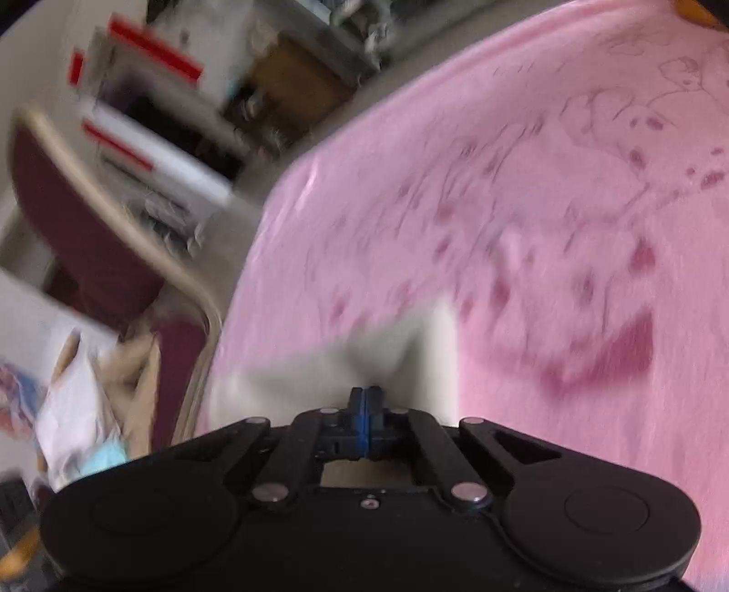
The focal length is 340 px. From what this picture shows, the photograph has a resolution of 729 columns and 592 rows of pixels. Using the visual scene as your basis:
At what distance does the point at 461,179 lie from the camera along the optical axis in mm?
188

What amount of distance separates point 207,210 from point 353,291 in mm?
3693

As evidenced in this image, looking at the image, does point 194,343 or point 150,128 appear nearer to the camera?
point 194,343

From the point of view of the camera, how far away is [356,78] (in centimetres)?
177.5

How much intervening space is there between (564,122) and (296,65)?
205.9cm

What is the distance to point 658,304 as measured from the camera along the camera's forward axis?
0.285 feet

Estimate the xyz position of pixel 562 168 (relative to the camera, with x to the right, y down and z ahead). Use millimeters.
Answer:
(94, -73, 138)

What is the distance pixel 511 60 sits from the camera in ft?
0.674

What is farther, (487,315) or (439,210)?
(439,210)

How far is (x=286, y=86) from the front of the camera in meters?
1.702

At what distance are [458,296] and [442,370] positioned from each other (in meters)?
0.043

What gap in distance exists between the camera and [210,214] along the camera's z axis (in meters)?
3.292

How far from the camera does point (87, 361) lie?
1.081 feet

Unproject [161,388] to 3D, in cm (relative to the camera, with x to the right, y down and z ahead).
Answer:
(-25.3, 8.7, 34.7)

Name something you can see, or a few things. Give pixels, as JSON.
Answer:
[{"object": "beige garment", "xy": [319, 378]}]

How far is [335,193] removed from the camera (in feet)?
1.007

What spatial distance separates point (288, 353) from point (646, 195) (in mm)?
234

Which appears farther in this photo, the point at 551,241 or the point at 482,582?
the point at 551,241
